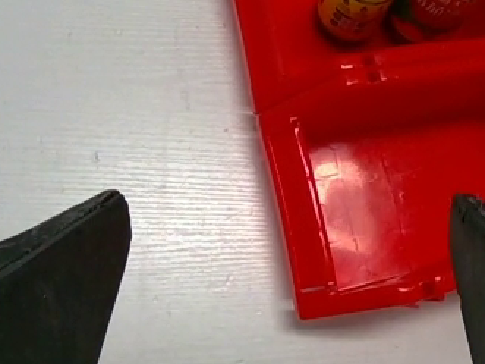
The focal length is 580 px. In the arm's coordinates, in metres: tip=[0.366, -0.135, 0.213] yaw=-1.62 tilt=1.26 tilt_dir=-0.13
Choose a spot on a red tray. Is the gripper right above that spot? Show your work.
Red tray: at (436, 180)
Going straight down, the gripper lands at: (214, 289)
Gap right in the image: about 0.140 m
Gap up in the image: about 0.075 m
Image right, in the arm's axes = (cos(yaw), sin(yaw)) = (cos(-1.62), sin(-1.62)) = (-0.049, -0.999)
Image up, in the arm's axes = (-sin(yaw), cos(yaw)) = (0.999, -0.049)
Move = gap right * image right + gap up * image up = 0.140 * (-0.049, -0.999) + 0.075 * (0.999, -0.049) = (0.068, -0.144) m
Target = tip + move = (0.366, -0.135) + (0.068, -0.144) = (0.434, -0.279) m
Length of the move = sqrt(0.068^2 + (-0.144)^2) = 0.159 m
Lined up (within 0.02 m)? 0.159 >= 0.02, so no
